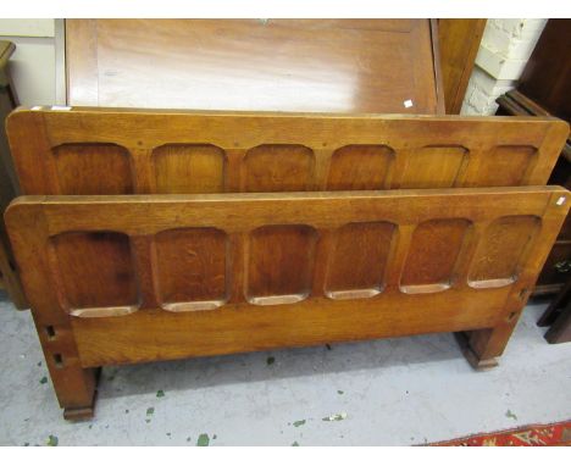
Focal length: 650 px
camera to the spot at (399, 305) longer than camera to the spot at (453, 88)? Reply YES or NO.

NO

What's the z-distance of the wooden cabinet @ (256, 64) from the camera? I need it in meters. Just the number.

1.72

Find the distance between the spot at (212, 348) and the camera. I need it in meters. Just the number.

1.65

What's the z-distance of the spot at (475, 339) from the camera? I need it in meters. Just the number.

1.90

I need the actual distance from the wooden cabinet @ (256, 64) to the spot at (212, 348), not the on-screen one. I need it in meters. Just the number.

0.75

